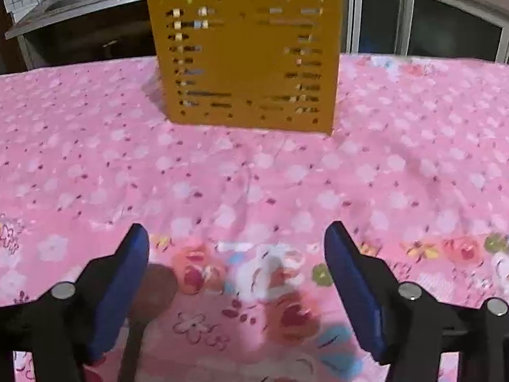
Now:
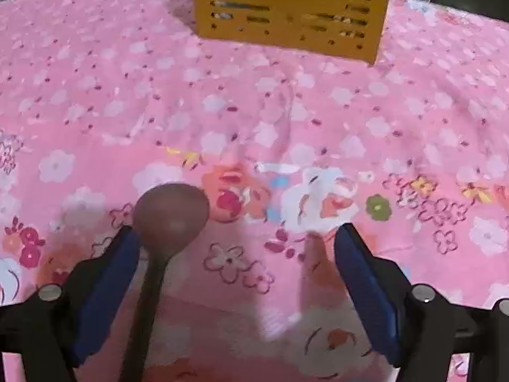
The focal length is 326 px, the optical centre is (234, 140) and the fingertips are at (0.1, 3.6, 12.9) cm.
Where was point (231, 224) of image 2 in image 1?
[195, 295]
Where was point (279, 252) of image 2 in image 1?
[234, 317]
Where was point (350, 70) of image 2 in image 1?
[306, 145]
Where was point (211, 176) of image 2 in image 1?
[179, 256]
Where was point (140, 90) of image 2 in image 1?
[120, 179]
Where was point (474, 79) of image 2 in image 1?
[432, 133]
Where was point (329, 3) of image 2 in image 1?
[283, 86]
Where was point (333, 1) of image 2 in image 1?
[286, 83]
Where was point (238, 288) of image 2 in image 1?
[201, 346]
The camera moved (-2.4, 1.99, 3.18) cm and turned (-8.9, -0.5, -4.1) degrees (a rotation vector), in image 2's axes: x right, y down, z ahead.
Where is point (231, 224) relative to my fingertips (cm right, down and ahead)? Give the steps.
Match in image 1: (195, 295)
Lens distortion: too large to triangulate
Depth by eye ≈ 14.4 cm
Right of the camera = (x - centre x) * depth / focal length = (231 - 234) * 14.4 / 326 = -0.1 cm
Down from the camera = (y - centre y) * depth / focal length = (224 - 140) * 14.4 / 326 = 3.7 cm
Offset = (right, down, depth) - fingertips = (-0.1, 3.7, 14.4) - (0.1, 3.6, 12.9) = (-0.2, 0.1, 1.5) cm
Between the fingers? maybe
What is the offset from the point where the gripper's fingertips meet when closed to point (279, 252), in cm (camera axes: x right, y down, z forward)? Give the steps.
Match in image 1: (234, 317)
Lens distortion: too large to triangulate
Depth by eye ≈ 13.4 cm
Right of the camera ≈ 1.9 cm
Down from the camera ≈ 4.8 cm
Offset = (right, down, depth) - fingertips = (1.9, 4.8, 13.4) - (0.1, 3.6, 12.9) = (1.8, 1.2, 0.5) cm
Between the fingers? maybe
